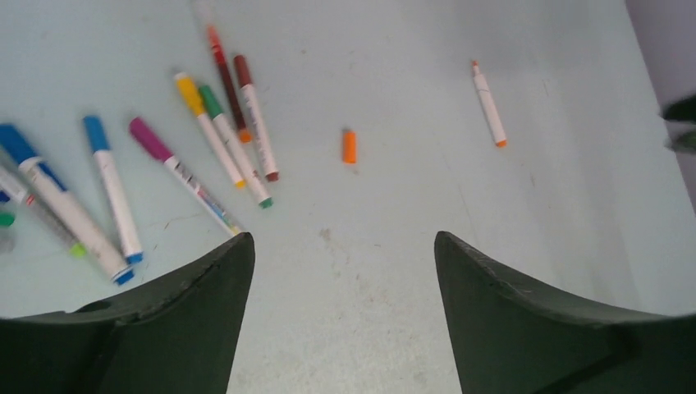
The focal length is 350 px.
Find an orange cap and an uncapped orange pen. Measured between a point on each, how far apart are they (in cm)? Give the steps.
Orange cap: at (350, 146), depth ≈ 35.4 cm
Uncapped orange pen: at (490, 103), depth ≈ 42.9 cm
Difference in the image plane ≈ 18.3 cm
Depth difference = 42.9 − 35.4 = 7.5 cm
Total distance = √(difference in the image plane² + depth difference²) = √(18.3² + 7.5²) = 19.8 cm
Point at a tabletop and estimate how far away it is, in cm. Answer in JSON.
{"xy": [386, 329], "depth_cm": 34.5}
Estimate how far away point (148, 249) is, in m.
0.28
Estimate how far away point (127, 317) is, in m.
0.07
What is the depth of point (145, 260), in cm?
28.3
